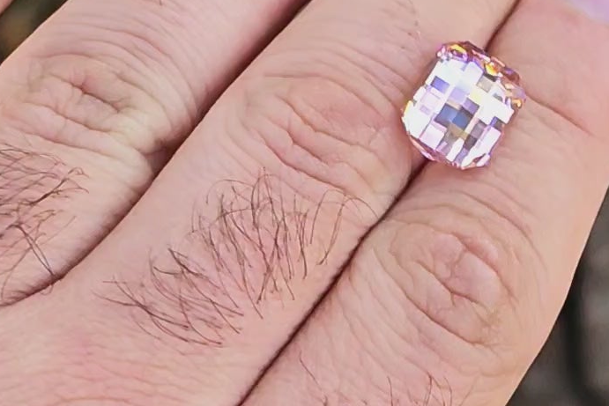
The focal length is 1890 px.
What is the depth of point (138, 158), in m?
0.206
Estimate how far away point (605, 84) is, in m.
0.204
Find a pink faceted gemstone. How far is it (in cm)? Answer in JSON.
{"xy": [464, 107], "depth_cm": 20.0}
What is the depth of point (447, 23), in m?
0.207
